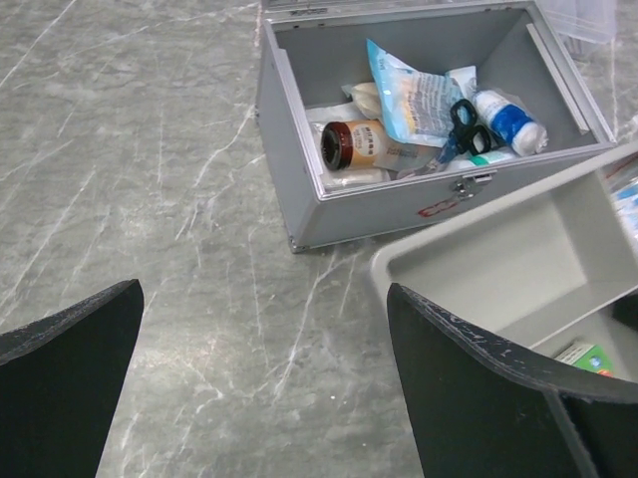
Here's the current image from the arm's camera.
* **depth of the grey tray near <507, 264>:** 26 cm.
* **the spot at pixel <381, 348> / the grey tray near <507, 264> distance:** 16 cm.
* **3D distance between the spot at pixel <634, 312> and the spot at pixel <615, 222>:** 5 cm.
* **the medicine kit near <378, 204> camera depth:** 33 cm.
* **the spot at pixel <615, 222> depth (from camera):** 27 cm.
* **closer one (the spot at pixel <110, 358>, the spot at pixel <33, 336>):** The spot at pixel <33, 336>.
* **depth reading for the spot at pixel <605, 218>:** 27 cm.
